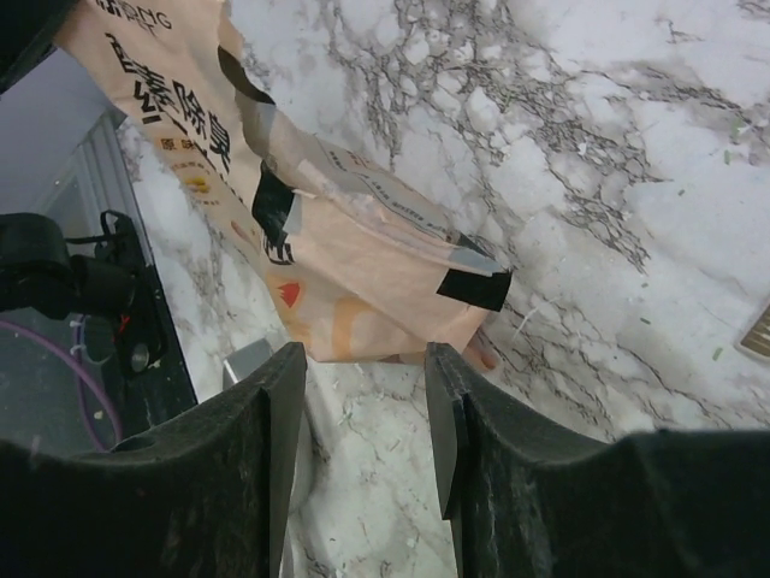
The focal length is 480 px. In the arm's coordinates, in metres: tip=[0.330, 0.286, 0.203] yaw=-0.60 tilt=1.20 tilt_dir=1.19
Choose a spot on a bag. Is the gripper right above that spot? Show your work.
Bag: at (367, 270)
Going straight down, the gripper lands at: (515, 383)
Offset right in the picture ≈ -0.022 m
Offset up in the picture ≈ 0.039 m
Picture right, in the arm's axes = (cos(yaw), sin(yaw)) = (cos(-0.60), sin(-0.60)) = (0.825, -0.565)
Picture up, in the arm's axes = (-sin(yaw), cos(yaw)) = (0.565, 0.825)
Move = offset right × picture right + offset up × picture up = -0.022 × (0.825, -0.565) + 0.039 × (0.565, 0.825) = (0.004, 0.045) m
Target = tip + move = (0.330, 0.286) + (0.004, 0.045) = (0.334, 0.331) m
Length of the move = √(0.004² + 0.045²) = 0.045 m
Lined up (within 0.02 m)? 0.045 ≥ 0.02, so no
